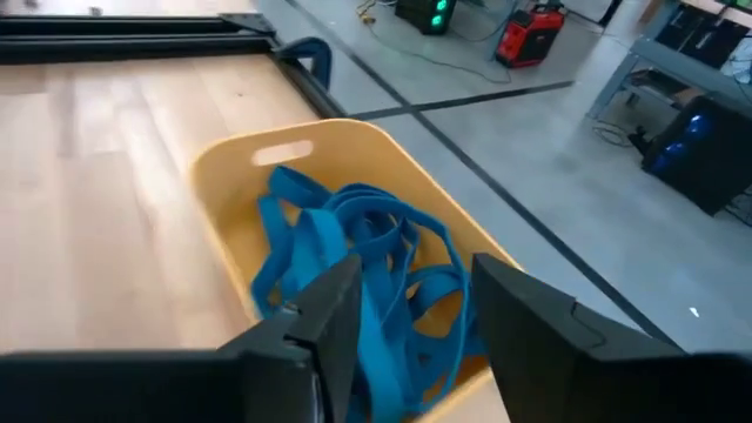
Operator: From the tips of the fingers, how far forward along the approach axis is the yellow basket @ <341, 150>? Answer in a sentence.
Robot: The fingertips would draw level with the yellow basket @ <341, 150> after a forward move of 20 cm.
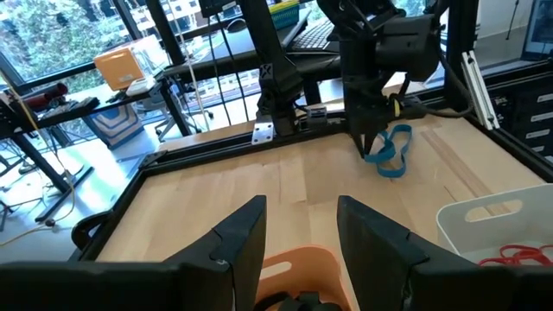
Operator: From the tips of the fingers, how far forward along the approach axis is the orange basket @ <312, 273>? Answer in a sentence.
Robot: The fingertips would draw level with the orange basket @ <312, 273> after a forward move of 15 cm.
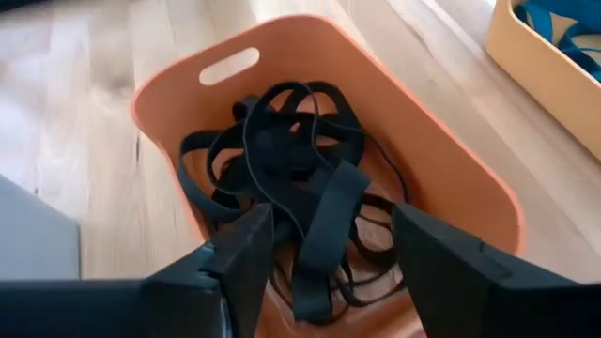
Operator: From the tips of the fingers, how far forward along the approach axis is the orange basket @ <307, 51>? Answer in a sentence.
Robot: The fingertips would draw level with the orange basket @ <307, 51> after a forward move of 14 cm.
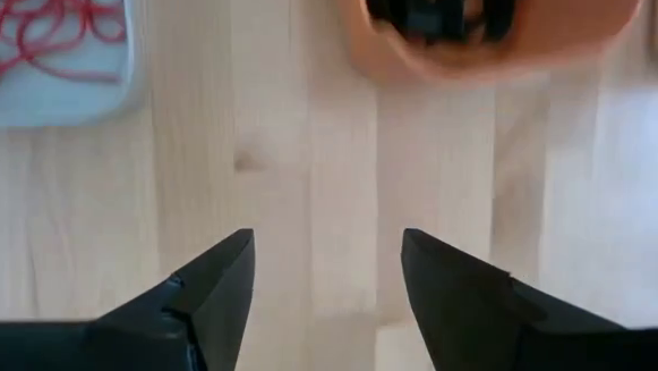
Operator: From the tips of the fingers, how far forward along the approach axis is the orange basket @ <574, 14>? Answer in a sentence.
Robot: The fingertips would draw level with the orange basket @ <574, 14> after a forward move of 14 cm.
